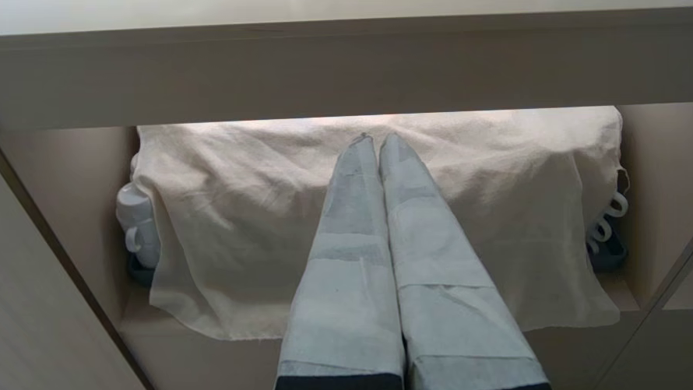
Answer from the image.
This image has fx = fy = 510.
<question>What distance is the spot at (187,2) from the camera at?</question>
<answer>~44.2 cm</answer>
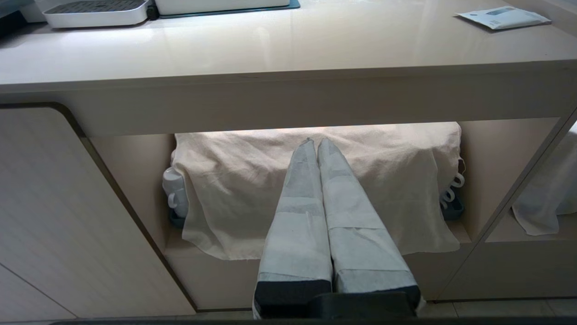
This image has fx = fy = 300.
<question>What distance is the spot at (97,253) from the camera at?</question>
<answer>~72.4 cm</answer>
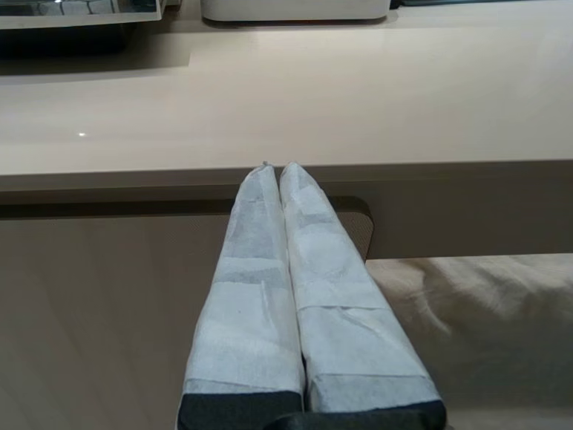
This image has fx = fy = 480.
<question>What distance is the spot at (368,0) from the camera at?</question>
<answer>~46.5 cm</answer>
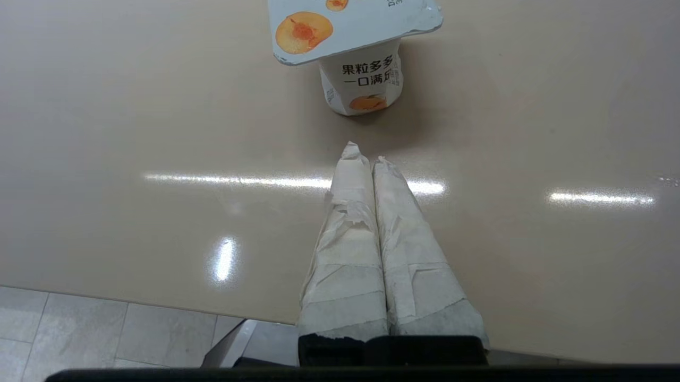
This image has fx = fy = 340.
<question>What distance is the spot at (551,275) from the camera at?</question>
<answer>~13.8 cm</answer>
